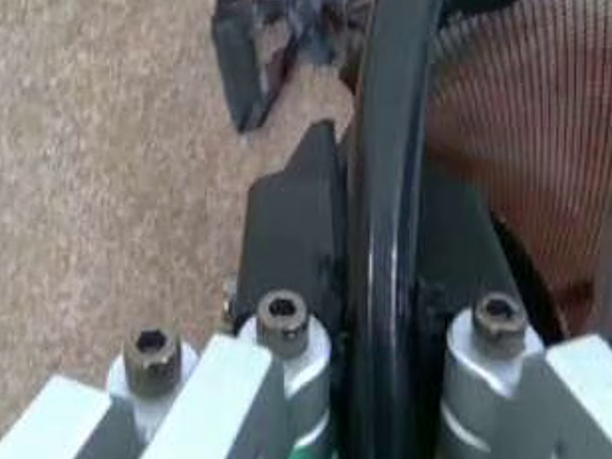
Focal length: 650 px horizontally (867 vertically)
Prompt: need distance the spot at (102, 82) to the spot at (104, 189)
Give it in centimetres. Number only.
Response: 4.4

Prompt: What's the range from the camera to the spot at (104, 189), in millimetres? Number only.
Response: 329

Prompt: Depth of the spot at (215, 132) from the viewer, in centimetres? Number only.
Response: 34.9

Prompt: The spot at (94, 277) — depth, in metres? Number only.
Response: 0.320

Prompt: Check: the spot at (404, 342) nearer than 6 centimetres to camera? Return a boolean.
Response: False

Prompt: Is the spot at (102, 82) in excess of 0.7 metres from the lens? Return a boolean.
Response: False

